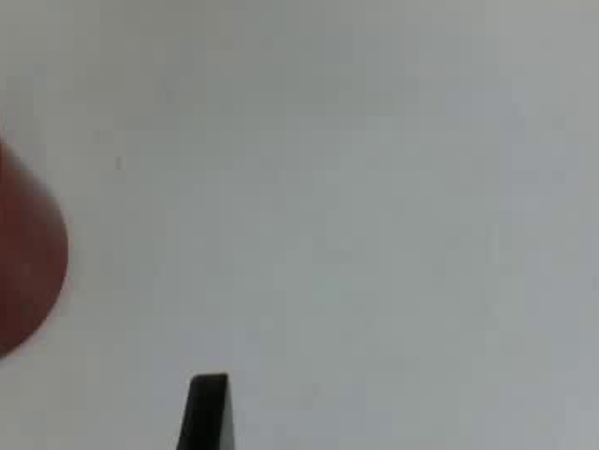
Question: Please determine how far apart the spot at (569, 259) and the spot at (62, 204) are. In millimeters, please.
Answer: It comes to 193 mm.

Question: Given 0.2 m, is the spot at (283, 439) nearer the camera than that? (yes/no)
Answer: No

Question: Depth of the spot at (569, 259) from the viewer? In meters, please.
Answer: About 0.37 m from the camera.

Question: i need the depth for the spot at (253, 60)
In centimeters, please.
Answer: Around 41 cm.

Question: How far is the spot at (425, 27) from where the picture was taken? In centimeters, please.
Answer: 41 cm or so.

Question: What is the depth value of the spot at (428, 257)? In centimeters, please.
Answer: 37 cm or so.

